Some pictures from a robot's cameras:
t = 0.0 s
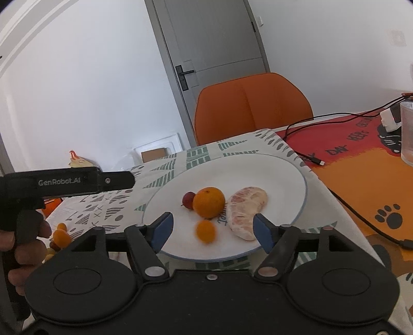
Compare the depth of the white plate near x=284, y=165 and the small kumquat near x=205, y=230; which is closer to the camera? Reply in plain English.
Depth-wise, of the white plate near x=284, y=165 and the small kumquat near x=205, y=230, the nearer is the small kumquat.
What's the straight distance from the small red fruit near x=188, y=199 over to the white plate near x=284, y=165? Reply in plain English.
The small red fruit near x=188, y=199 and the white plate near x=284, y=165 are 14.1 cm apart.
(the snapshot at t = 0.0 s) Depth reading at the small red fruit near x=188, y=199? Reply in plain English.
The small red fruit near x=188, y=199 lies at roughly 26.7 cm from the camera.
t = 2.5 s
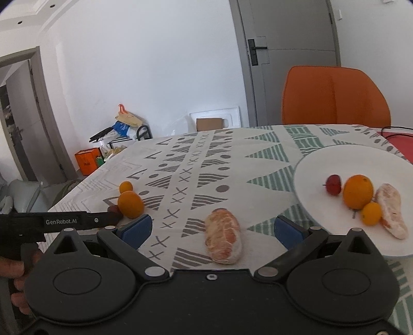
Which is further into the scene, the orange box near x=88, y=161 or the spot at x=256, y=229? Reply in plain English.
Measured from the camera, the farther of the orange box near x=88, y=161 and the spot at x=256, y=229 is the orange box near x=88, y=161.
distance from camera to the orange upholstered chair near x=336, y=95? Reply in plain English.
As far as I can tell, the orange upholstered chair near x=336, y=95 is 60.9 cm from the camera.
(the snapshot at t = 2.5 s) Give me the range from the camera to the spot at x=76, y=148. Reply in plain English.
The distance between the lens and the spot at x=76, y=148 is 221.0 cm.
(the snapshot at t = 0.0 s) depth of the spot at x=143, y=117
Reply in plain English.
Seen from the camera, the spot at x=143, y=117 lies at a depth of 165.8 cm.
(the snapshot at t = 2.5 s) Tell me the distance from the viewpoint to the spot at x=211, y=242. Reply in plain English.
The estimated depth of the spot at x=211, y=242 from the camera is 18.7 cm.
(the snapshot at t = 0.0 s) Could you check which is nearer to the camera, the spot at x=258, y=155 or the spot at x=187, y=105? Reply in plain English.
Depth-wise, of the spot at x=258, y=155 and the spot at x=187, y=105, the nearer is the spot at x=258, y=155.
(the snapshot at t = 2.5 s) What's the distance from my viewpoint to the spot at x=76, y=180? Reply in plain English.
Along the camera's viewing axis, the spot at x=76, y=180 is 218.3 cm out.
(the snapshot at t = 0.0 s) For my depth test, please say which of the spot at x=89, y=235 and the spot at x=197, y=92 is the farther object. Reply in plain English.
Comparing how far the spot at x=89, y=235 and the spot at x=197, y=92 are from the camera, the farther is the spot at x=197, y=92.
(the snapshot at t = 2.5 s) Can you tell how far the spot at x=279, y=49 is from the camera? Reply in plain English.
The estimated depth of the spot at x=279, y=49 from the camera is 129.0 cm.
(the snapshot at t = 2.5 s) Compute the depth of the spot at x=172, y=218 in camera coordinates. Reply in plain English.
The depth at the spot at x=172, y=218 is 23.9 cm.
